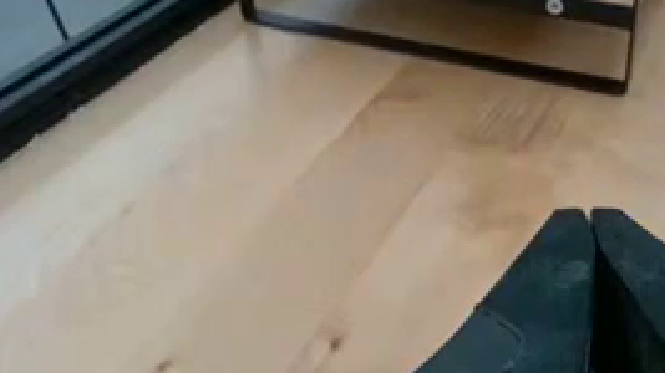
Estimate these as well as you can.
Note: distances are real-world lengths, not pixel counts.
* **distance between point <434, 155> and point <379, 170>:** 23 millimetres
* **distance between point <486, 165> and point <347, 284>:** 80 millimetres
* **distance between point <133, 312> and point <469, 145>:** 137 millimetres
* **point <133, 312> depth value:** 270 millimetres
* **distance from camera to point <469, 145>:** 324 millimetres
* **point <486, 165> distance to camera:** 310 millimetres
* **distance camera to point <347, 284>:** 267 millimetres
